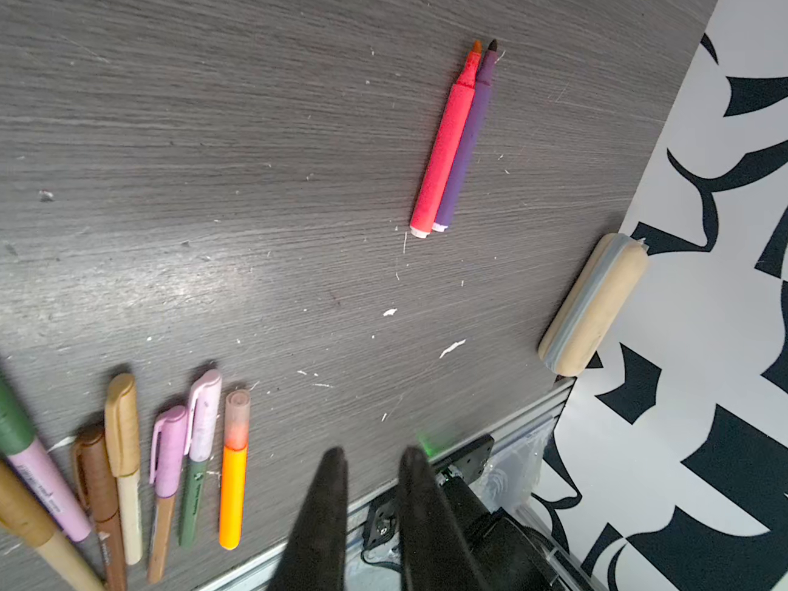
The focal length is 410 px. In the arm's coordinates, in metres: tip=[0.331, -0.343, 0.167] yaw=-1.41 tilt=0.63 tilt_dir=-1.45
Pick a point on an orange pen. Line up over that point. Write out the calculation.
Orange pen: pixel (236, 429)
Spot straight below the gripper: (186, 226)
Error right in the image ≈ 0.002 m
Error up in the image ≈ -0.131 m
Image right, in the arm's axes = (cos(yaw), sin(yaw)) = (cos(-1.41), sin(-1.41)) = (0.160, -0.987)
Image up, in the arm's axes = (-sin(yaw), cos(yaw)) = (0.987, 0.160)
Move = error right * image right + error up * image up = 0.002 * (0.160, -0.987) + (-0.131) * (0.987, 0.160) = (-0.129, -0.023) m
New position = tip + move = (0.331, -0.343) + (-0.129, -0.023) = (0.202, -0.366) m
Length of the move = sqrt((-0.129)^2 + (-0.023)^2) = 0.131 m
Lined up before moving (within 0.02 m)? 0.131 >= 0.02, so no
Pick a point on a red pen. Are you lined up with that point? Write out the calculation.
Red pen: pixel (459, 102)
Spot straight below the gripper: (186, 226)
Error right in the image ≈ 0.172 m
Error up in the image ≈ 0.040 m
Image right, in the arm's axes = (cos(yaw), sin(yaw)) = (cos(-1.41), sin(-1.41)) = (0.160, -0.987)
Image up, in the arm's axes = (-sin(yaw), cos(yaw)) = (0.987, 0.160)
Move = error right * image right + error up * image up = 0.172 * (0.160, -0.987) + 0.040 * (0.987, 0.160) = (0.067, -0.163) m
New position = tip + move = (0.331, -0.343) + (0.067, -0.163) = (0.398, -0.506) m
Length of the move = sqrt(0.067^2 + (-0.163)^2) = 0.176 m
Lined up (within 0.02 m)? 0.176 >= 0.02, so no
